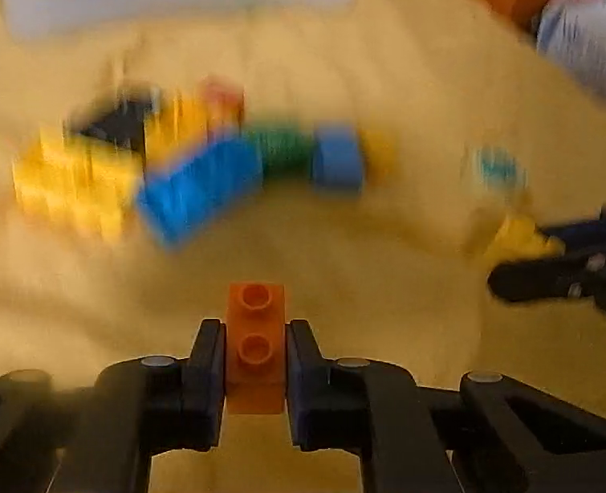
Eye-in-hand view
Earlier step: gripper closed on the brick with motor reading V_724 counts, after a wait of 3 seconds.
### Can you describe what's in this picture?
A black gripper holds a small brick above a tan surface, with a blurry group of colourful toy bricks behind it and part of another black gripper at the right.

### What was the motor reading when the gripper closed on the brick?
V_724 counts

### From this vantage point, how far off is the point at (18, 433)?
about 0.075 m

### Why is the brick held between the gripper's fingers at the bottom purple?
It isn't purple; the brick in the gripper is orange.

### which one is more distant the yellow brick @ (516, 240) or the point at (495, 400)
the yellow brick @ (516, 240)

